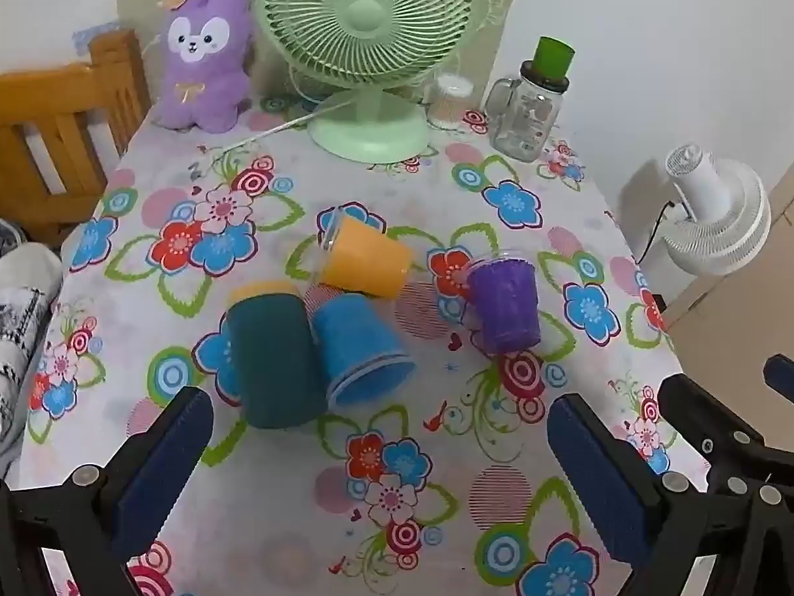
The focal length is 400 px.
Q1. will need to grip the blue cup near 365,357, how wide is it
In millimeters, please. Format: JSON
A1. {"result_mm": 62}

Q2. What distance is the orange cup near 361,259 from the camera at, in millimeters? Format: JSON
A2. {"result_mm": 348}

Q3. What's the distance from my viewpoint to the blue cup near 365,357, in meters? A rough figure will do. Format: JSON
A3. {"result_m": 0.28}

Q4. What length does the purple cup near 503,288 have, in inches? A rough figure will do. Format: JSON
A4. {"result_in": 3}

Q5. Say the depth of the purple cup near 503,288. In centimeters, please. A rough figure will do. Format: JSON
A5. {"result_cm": 34}

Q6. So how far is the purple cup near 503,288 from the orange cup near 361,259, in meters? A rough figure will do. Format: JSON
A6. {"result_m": 0.13}

